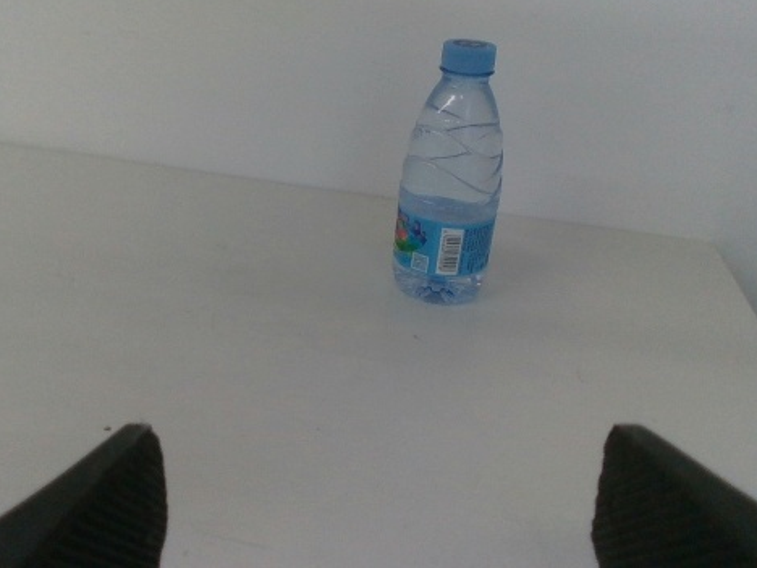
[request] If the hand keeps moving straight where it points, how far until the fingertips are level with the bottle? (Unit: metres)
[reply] 0.345 meters.
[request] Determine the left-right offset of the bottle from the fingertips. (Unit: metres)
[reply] Right 0.056 meters.
